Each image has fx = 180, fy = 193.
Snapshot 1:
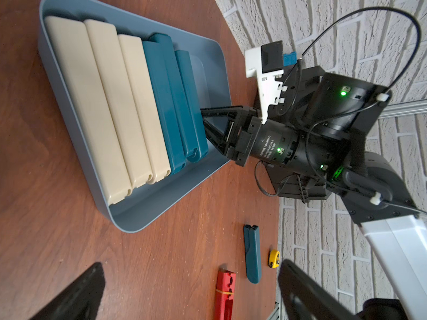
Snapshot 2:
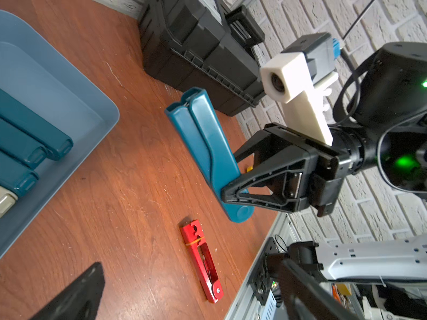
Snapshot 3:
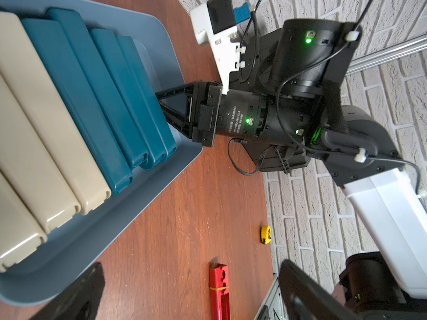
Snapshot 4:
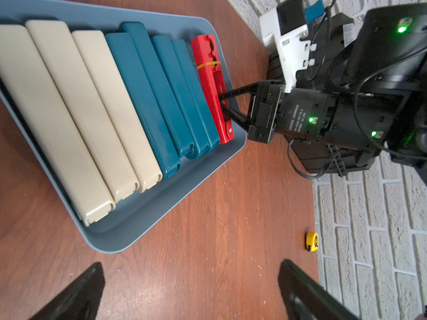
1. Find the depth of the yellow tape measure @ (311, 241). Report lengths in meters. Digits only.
0.603
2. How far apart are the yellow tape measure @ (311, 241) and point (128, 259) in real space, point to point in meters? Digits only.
0.597
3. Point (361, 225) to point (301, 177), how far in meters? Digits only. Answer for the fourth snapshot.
0.266
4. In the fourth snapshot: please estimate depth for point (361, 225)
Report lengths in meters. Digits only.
0.684
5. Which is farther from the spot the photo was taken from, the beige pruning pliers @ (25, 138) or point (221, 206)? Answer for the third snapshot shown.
point (221, 206)
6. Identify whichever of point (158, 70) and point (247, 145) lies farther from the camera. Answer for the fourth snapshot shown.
point (247, 145)
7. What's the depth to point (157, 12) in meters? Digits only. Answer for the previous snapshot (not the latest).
0.314
